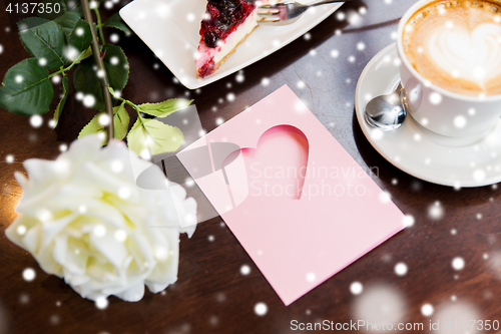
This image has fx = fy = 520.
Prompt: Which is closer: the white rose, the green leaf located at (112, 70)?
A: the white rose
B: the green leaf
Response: A

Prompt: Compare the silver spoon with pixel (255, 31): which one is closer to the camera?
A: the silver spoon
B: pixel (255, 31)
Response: A

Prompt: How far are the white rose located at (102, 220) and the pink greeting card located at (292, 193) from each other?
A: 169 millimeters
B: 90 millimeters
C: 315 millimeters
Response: A

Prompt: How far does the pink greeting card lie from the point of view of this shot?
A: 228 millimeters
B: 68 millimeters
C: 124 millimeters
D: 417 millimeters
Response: D

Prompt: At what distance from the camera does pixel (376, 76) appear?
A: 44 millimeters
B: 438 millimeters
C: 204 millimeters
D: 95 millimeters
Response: B

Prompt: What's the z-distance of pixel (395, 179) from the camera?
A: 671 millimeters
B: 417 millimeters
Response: B

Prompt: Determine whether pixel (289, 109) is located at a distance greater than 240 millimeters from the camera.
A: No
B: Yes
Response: B

